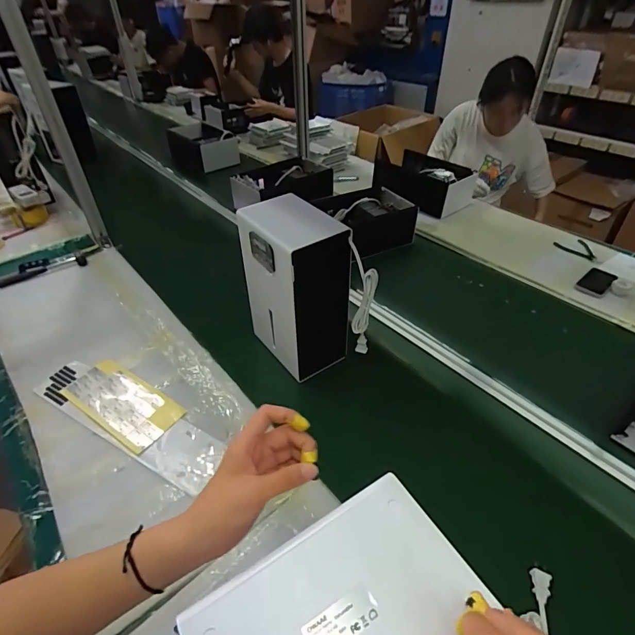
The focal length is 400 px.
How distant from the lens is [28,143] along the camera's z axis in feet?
5.04

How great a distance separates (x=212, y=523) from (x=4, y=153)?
1762mm

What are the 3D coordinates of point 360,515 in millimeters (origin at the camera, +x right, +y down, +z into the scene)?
(35, 165, 333)

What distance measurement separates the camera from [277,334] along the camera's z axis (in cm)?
92.5

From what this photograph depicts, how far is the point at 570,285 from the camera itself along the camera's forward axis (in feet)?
3.75

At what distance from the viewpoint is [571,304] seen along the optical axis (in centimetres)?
104.6

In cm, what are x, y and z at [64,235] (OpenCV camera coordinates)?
(-89.0, -28.7, 140.5)

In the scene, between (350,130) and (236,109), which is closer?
(350,130)

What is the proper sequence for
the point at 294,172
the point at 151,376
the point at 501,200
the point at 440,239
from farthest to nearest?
the point at 501,200
the point at 294,172
the point at 440,239
the point at 151,376

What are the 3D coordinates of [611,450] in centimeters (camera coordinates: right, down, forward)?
(56.8, 25.7, 77.3)

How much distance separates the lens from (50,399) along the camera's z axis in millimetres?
874

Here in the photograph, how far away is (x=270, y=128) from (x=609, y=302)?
176.8 cm

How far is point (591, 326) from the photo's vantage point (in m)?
1.02

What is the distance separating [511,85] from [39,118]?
223.1cm

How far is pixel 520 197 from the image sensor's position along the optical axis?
1840 mm

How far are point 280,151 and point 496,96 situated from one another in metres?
1.03

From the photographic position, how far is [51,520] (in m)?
0.70

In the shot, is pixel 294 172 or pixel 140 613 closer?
pixel 140 613

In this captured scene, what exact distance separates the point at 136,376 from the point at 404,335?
0.63 m

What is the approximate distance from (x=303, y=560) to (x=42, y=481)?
25.84 inches

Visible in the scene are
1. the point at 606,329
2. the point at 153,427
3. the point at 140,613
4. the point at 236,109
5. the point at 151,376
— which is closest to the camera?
the point at 140,613

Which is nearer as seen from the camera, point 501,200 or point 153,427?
point 153,427

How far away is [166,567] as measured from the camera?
1.066 ft
